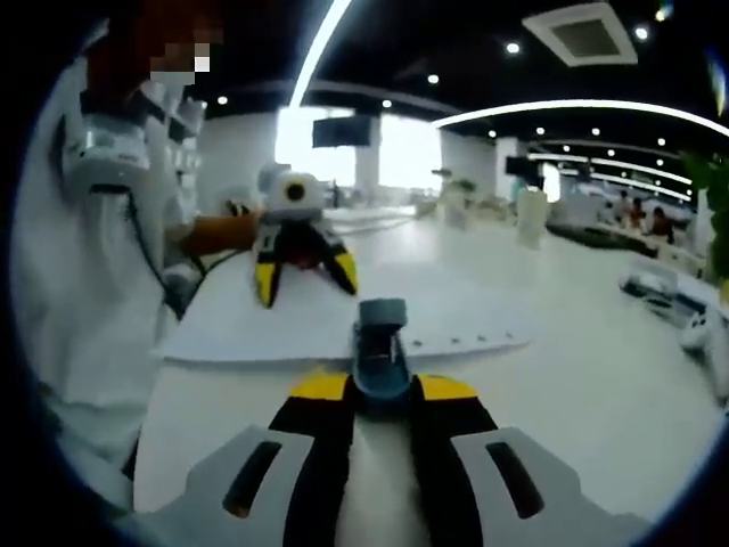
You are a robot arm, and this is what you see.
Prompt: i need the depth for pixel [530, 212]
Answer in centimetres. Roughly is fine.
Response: 45 centimetres

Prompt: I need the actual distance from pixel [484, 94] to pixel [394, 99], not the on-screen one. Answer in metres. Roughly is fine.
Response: 1.80 metres

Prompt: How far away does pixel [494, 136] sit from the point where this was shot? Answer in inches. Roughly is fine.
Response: 205 inches

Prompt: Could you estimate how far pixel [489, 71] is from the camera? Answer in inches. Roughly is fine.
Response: 98 inches

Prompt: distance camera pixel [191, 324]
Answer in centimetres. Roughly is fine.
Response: 17 centimetres

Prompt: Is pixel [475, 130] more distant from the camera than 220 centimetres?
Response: yes

